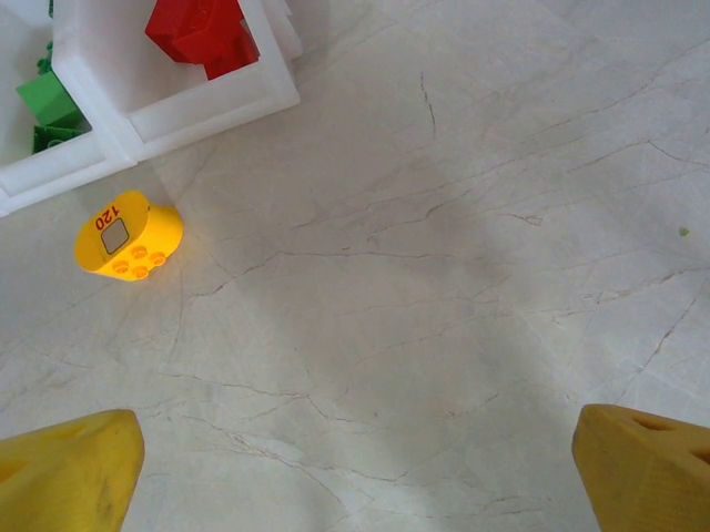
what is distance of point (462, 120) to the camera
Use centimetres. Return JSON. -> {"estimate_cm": 24.5}
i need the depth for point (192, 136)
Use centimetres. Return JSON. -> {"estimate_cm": 27.0}
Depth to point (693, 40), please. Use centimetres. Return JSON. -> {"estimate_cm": 21.4}
